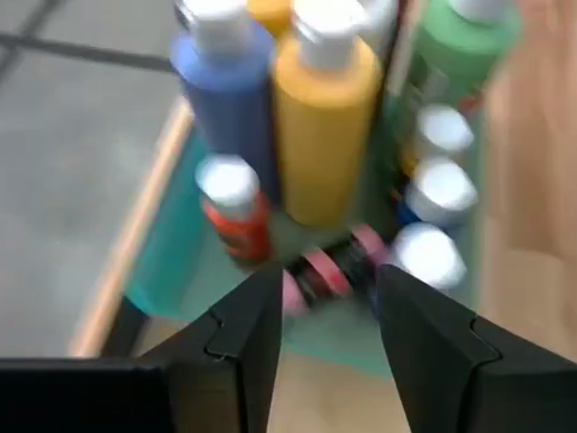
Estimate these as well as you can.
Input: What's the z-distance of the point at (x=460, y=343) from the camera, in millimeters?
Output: Its depth is about 63 millimeters.
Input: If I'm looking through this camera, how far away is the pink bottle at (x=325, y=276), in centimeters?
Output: The pink bottle at (x=325, y=276) sits about 24.0 centimeters away.
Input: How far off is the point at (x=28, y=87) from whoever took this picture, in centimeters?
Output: That's 155.2 centimeters.
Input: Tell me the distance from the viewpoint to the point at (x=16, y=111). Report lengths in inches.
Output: Its depth is about 59.0 inches.
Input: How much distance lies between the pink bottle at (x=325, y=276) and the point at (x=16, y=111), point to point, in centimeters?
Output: I'd say 170.4 centimeters.
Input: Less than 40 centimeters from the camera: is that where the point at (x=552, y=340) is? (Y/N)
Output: Y
